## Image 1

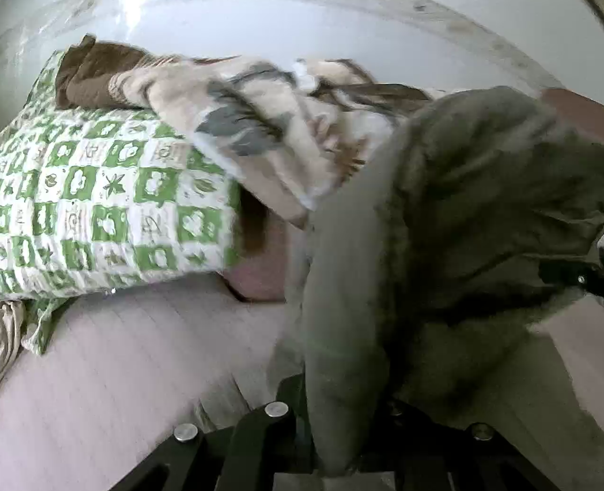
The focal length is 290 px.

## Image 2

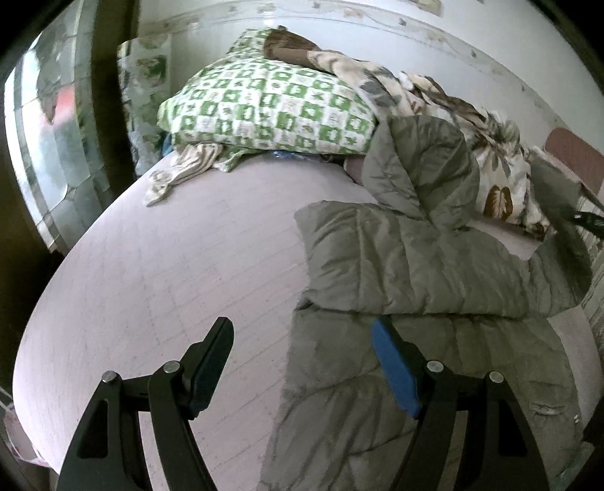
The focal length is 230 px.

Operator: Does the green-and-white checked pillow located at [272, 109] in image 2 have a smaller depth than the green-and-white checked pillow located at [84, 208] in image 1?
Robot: No
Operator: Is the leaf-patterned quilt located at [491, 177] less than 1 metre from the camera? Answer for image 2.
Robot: Yes
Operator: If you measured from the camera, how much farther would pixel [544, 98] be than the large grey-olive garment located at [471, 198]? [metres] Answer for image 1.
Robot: Around 0.569 metres
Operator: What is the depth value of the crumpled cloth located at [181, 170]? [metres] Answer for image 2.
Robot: Around 0.441 metres
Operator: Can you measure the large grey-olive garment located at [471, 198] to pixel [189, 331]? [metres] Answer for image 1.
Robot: Around 0.343 metres
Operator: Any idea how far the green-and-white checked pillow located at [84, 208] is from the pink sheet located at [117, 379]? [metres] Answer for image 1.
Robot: Around 0.191 metres
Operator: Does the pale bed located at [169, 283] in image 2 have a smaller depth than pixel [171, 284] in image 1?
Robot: Yes
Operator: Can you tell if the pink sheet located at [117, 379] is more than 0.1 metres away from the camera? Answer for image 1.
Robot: Yes
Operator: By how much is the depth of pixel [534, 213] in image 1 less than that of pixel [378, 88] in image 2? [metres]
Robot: 0.297 metres
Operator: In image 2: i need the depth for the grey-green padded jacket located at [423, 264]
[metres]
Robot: Around 0.274 metres
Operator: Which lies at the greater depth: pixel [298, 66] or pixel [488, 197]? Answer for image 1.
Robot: Pixel [298, 66]
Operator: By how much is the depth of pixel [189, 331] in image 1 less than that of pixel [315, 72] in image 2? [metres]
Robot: 0.081 metres
